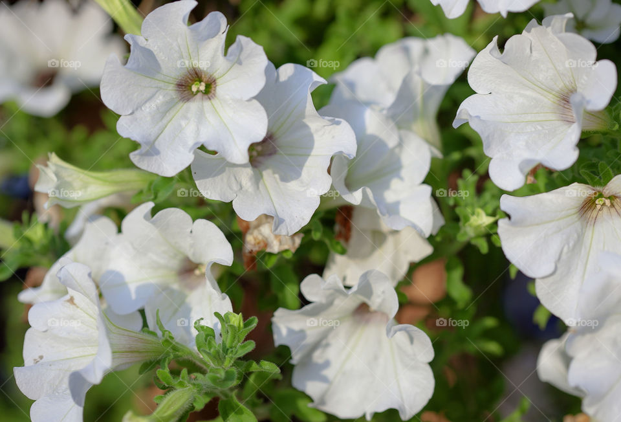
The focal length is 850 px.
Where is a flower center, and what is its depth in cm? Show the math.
Position in the image: (196, 85)
Edge pixels: (175, 87), (215, 83)
Apparent span = sqrt((215 - 175)^2 + (87 - 83)^2) = 40 px
Physical span: about 1.5 cm
Distance from the camera = focal length * physical span / apparent span = 850 * 1.5 / 40 = 31.9 cm
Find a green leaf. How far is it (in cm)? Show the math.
Position in the image: (457, 283)
Edge pixels: (451, 257), (462, 307)
Apparent span = sqrt((462 - 451)^2 + (307 - 257)^2) = 51 px
Physical span: about 2.3 cm
Distance from the camera = focal length * physical span / apparent span = 850 * 2.3 / 51 = 38.3 cm
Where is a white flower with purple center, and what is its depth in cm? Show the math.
Position in the image: (281, 155)
Edge pixels: (242, 219), (324, 80)
Apparent span = sqrt((324 - 242)^2 + (219 - 80)^2) = 161 px
Physical span: about 6.0 cm
Distance from the camera = focal length * physical span / apparent span = 850 * 6.0 / 161 = 31.7 cm
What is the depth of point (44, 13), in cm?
47.4
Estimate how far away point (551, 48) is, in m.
0.31
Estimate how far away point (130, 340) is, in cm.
31.7
